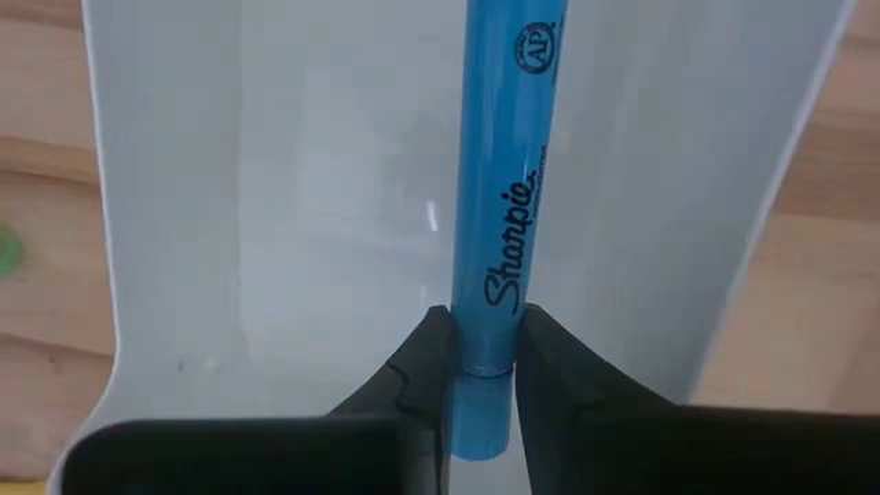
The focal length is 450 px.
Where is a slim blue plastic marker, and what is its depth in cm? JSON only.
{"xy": [514, 26], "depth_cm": 9.6}
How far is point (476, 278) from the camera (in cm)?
11.5
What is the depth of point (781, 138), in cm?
13.4
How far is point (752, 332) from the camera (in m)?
0.15
